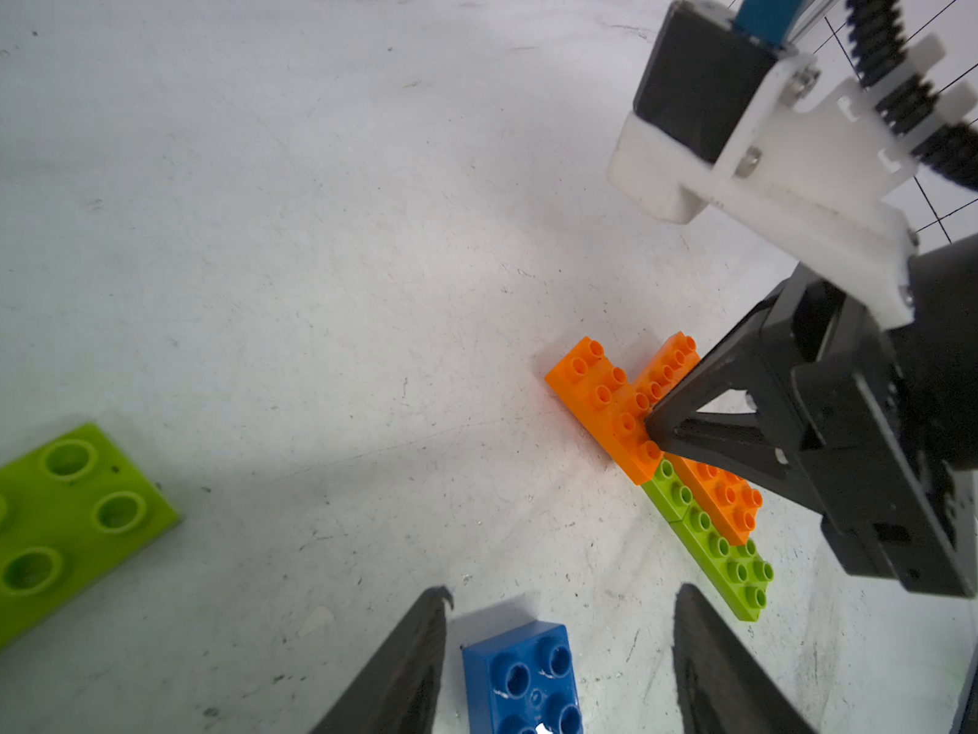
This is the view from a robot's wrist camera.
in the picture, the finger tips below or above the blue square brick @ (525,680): above
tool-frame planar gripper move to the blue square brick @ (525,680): 0.4 centimeters to the left, then 4.9 centimeters down
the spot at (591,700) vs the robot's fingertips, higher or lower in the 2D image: lower
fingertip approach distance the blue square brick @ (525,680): 1.0 centimeters
